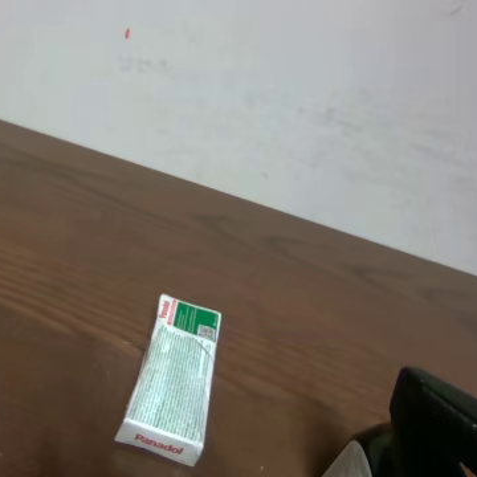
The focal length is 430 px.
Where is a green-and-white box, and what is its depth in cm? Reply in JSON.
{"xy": [164, 424], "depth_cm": 25.2}
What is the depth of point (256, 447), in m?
0.29
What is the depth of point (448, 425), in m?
0.07
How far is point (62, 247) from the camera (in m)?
0.42
